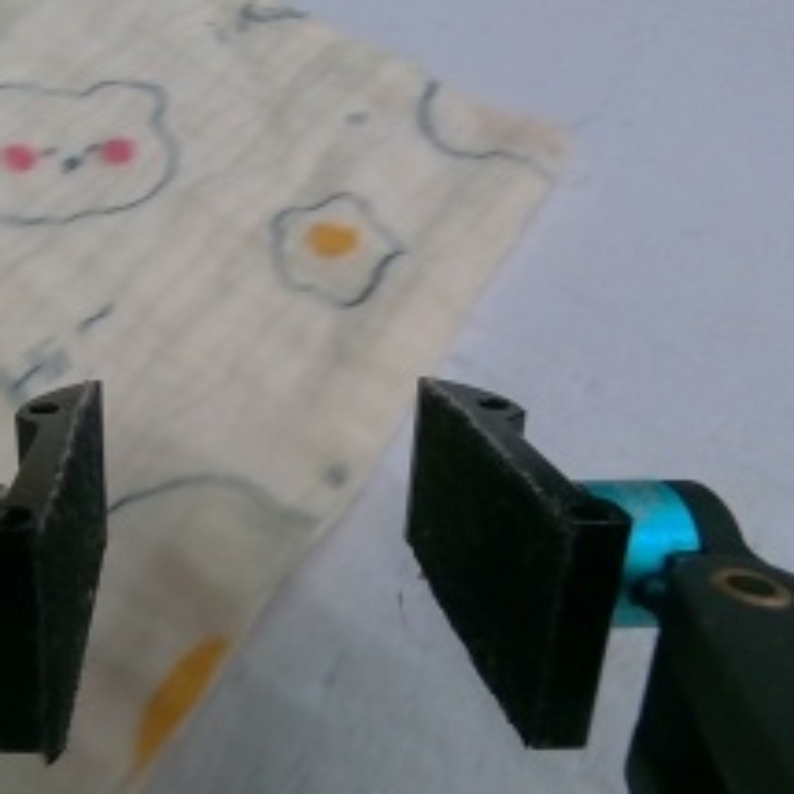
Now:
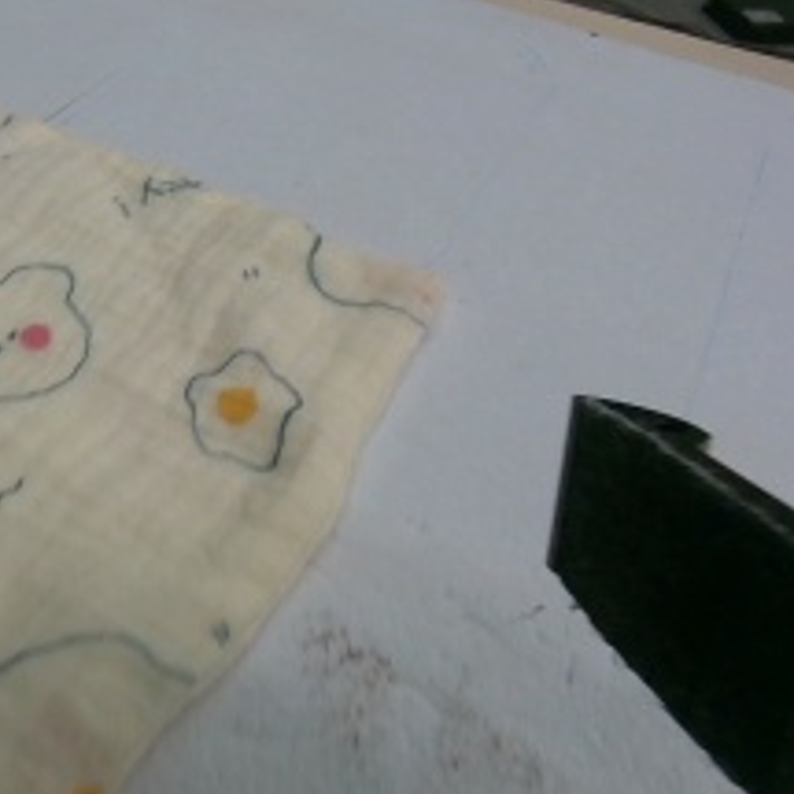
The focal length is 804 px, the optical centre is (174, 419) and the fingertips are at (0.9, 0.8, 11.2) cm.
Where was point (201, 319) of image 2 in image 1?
[299, 156]
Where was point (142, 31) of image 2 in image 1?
out of view
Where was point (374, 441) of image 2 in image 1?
[493, 286]
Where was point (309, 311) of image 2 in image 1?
[418, 160]
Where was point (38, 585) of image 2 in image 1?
[133, 423]
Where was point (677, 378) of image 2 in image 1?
out of view
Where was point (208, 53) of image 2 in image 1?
out of view
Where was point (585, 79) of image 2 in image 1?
out of view
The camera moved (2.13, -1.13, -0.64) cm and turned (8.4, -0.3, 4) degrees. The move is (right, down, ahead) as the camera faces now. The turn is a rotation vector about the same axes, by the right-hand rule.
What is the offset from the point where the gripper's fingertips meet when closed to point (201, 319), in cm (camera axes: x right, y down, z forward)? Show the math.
Match in image 1: (299, 156)
Lens distortion: small
Corrected for the turn = (299, 156) rotated by (-8.4, 0.3, -4) degrees = (285, 273)
Disparity in x = 285 - 201 = 84 px
Pixels from centre = 285 - 174 = 111 px
Depth = (focal length * move right - pixels from centre * move ahead) / disparity = (804 * 2.13 - 111 * (-0.64)) / 84 = (1712.52 - (-71.04)) / 84 = 1783.56 / 84 = 21.2 cm
Right of the camera = (x - centre x) * depth / focal length = (201 - 174) * 21.2 / 804 = 0.7 cm
Down from the camera = (y - centre y) * depth / focal length = (319 - 419) * 21.2 / 804 = -2.6 cm
From the fingertips = (right, down, depth) - fingertips = (0.7, -2.6, 21.2) - (0.9, 0.8, 11.2) = (-0.2, -3.4, 10.0) cm
Would the fingertips close on that exact spot? no
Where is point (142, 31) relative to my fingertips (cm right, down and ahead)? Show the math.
Match in image 1: out of view, so can't triangulate
Depth by eye ≈ 30.9 cm
Right of the camera = (x - centre x) * depth / focal length = (142 - 174) * 30.9 / 804 = -1.2 cm
Down from the camera = (y - centre y) * depth / focal length = (31 - 419) * 30.9 / 804 = -14.9 cm
From the fingertips = (right, down, depth) - fingertips = (-1.2, -14.9, 30.9) - (0.9, 0.8, 11.2) = (-2.1, -15.7, 19.7) cm
Would the fingertips close on that exact spot? no
